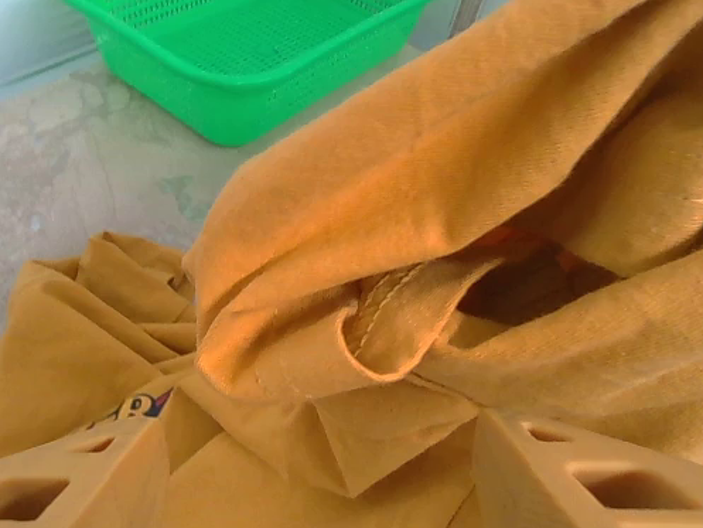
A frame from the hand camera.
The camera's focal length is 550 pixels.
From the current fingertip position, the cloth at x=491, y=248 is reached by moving 4 cm to the right, 2 cm up and 3 cm forward.
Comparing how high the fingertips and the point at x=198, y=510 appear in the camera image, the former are higher.
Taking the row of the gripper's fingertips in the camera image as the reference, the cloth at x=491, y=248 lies above it.
